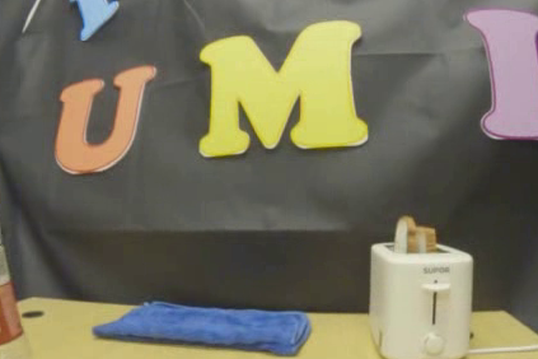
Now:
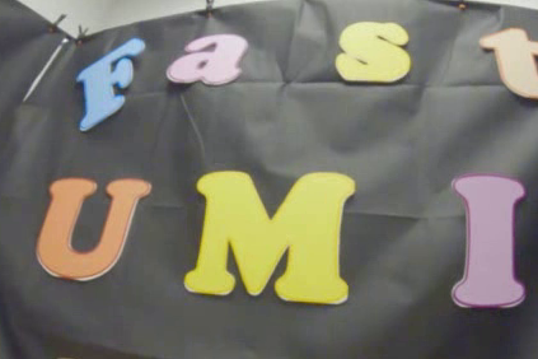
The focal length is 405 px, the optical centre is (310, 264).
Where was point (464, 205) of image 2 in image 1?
[482, 37]
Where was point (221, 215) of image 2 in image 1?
[228, 78]
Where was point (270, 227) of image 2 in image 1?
[278, 79]
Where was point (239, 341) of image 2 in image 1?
[261, 199]
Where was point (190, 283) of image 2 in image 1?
[205, 148]
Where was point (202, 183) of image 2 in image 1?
[205, 54]
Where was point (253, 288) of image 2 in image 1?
[269, 141]
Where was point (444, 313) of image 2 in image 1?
[476, 148]
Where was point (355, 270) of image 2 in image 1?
[373, 110]
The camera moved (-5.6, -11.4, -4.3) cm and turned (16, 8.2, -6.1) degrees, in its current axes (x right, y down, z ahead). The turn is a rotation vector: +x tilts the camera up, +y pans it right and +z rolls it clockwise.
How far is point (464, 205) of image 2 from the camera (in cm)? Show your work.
Same point in image 1: (482, 37)
Lens distortion: too large to triangulate
Depth by eye ≈ 78.4 cm
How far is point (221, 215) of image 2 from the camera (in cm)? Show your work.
Same point in image 1: (228, 78)
Lens distortion: too large to triangulate
Depth by eye ≈ 89.0 cm
